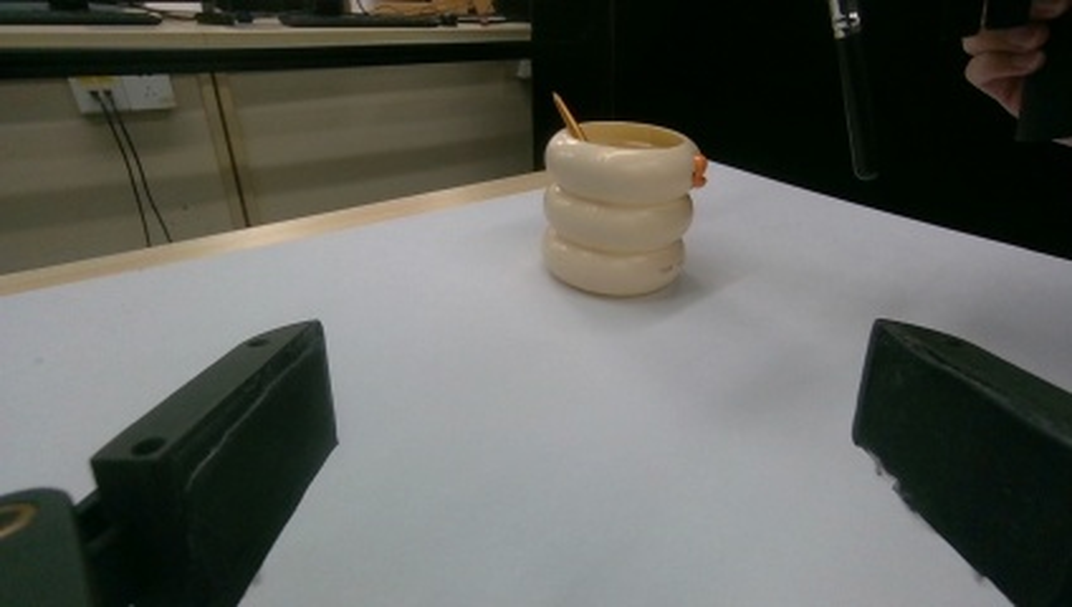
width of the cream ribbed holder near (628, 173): 3.8 inches.
